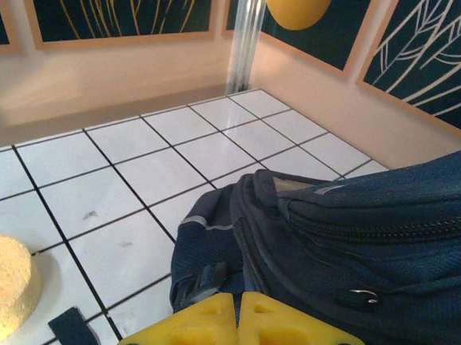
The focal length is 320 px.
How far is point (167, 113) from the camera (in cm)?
58.3
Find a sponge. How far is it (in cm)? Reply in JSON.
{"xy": [6, 275], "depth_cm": 27.2}
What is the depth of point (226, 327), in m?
0.07
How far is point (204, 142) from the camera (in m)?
0.53
